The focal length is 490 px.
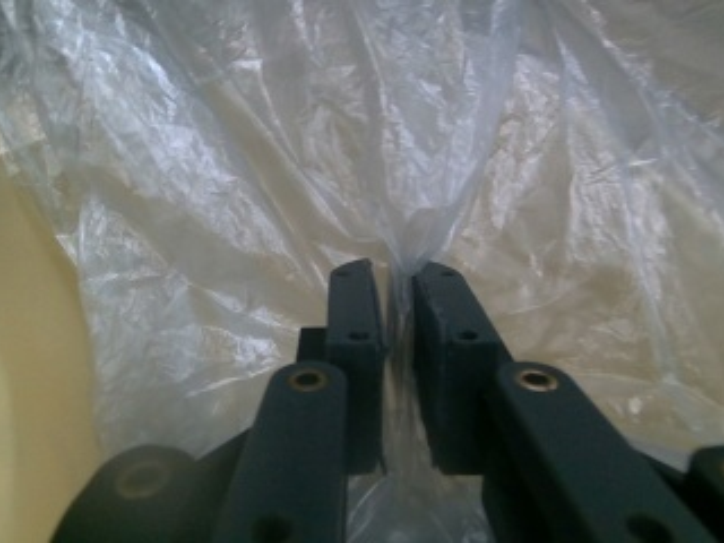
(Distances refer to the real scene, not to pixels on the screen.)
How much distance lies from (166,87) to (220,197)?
0.047 metres

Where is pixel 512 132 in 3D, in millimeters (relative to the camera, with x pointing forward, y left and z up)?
(189, -57, 53)

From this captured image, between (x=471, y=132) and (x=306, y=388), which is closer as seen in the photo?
(x=306, y=388)

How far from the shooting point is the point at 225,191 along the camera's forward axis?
0.168m

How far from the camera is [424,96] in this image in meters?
0.181

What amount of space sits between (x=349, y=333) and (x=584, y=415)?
3.6 cm

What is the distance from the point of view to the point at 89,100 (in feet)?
0.549

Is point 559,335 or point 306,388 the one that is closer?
point 306,388

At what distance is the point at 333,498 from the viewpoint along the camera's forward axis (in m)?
0.051

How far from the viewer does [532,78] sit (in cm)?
19.7

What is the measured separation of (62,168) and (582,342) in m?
0.193

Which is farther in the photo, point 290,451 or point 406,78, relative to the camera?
point 406,78

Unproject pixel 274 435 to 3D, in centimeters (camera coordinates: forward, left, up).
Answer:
(6.0, 1.1, -2.0)

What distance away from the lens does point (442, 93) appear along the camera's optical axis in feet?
0.601

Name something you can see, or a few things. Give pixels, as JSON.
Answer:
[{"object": "clear plastic bag", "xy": [345, 145]}]

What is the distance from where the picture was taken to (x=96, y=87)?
0.169 meters

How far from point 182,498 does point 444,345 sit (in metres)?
0.044

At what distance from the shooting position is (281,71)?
0.179 m
